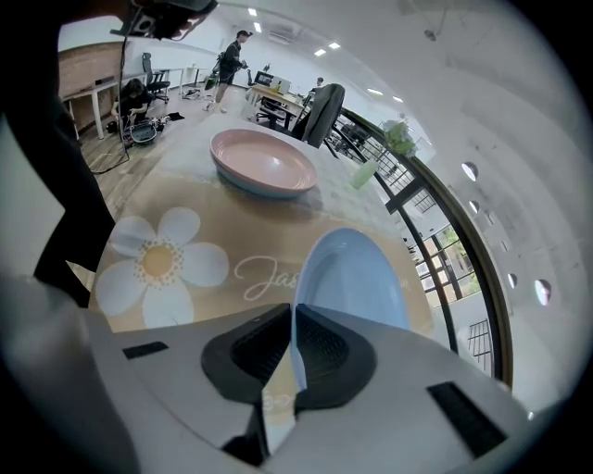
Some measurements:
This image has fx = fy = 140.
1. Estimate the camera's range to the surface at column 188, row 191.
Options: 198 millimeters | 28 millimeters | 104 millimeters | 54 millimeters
198 millimeters
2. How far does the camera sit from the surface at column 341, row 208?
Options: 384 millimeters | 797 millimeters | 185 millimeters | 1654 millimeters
384 millimeters
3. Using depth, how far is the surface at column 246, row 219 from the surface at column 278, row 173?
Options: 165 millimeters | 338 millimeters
165 millimeters
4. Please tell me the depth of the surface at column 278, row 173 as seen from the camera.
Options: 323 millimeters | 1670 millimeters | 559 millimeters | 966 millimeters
323 millimeters
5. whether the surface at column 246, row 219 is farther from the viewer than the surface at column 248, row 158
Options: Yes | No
No
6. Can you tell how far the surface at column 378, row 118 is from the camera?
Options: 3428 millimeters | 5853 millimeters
3428 millimeters
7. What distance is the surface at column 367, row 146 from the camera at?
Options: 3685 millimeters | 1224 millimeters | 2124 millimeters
3685 millimeters
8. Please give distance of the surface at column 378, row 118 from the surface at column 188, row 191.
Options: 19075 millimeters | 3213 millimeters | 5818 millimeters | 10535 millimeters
5818 millimeters
